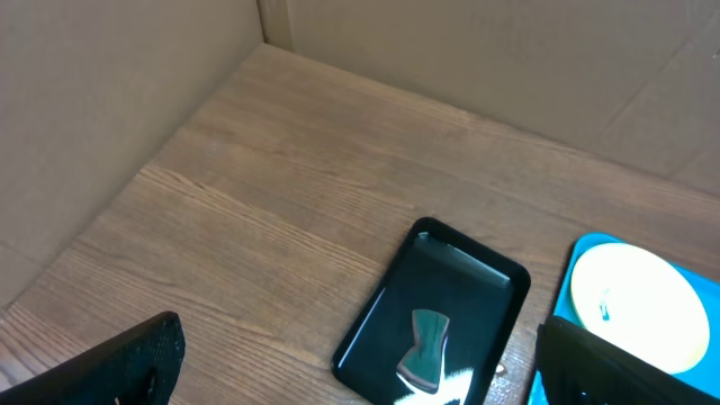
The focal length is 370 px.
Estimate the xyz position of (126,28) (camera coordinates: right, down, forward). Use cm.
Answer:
(-34.8, -25.9, 53.6)

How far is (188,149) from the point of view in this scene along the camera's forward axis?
66.9 cm

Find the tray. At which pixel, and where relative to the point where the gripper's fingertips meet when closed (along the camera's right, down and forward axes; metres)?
[578, 250], offset (0.350, 0.042, 0.487)

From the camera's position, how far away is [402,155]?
2.220 feet

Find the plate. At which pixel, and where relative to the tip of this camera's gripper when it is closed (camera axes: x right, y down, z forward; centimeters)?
(636,304), offset (40.9, 11.6, 44.2)

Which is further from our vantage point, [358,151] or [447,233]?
[358,151]

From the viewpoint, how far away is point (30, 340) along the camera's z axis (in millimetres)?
498

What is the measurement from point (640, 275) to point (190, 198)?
0.733 metres

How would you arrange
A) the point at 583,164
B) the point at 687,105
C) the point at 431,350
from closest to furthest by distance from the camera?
the point at 431,350
the point at 687,105
the point at 583,164

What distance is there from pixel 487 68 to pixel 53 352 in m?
0.804

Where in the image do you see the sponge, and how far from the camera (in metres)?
(425, 349), 0.498 metres

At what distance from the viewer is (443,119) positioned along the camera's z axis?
0.726 m

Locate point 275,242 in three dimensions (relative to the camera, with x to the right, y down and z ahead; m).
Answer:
(-0.137, 0.062, 0.581)

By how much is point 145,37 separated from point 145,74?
0.189ft

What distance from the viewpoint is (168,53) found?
2.034 ft

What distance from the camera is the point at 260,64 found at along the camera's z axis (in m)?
0.791

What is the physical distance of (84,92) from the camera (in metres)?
0.513

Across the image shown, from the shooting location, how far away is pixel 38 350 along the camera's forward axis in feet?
1.615

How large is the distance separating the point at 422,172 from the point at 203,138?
1.352 feet

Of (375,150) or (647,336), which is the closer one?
(647,336)
